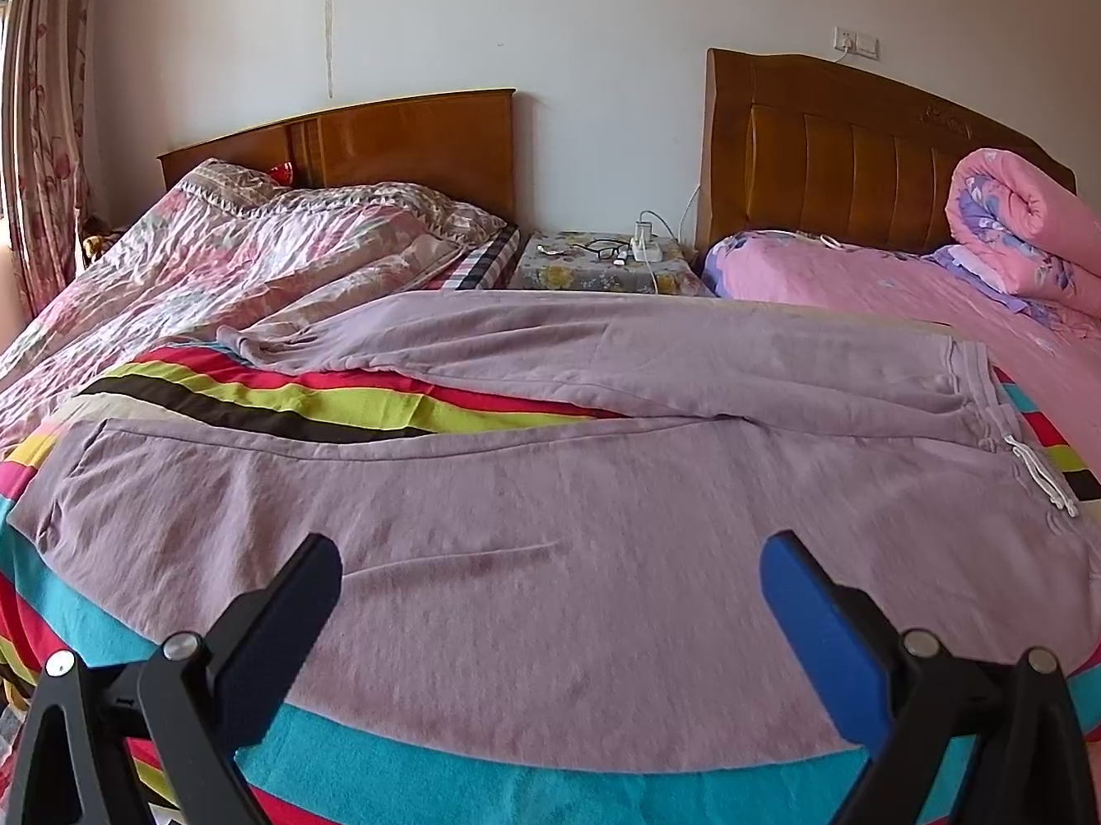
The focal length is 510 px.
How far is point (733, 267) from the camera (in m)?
1.246
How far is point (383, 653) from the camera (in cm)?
23.4
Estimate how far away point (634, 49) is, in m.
1.313
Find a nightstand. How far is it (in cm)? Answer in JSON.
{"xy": [570, 257], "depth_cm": 142.7}
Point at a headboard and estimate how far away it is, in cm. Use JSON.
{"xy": [452, 142], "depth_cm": 147.7}
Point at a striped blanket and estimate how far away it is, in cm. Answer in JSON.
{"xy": [392, 807], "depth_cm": 16.4}
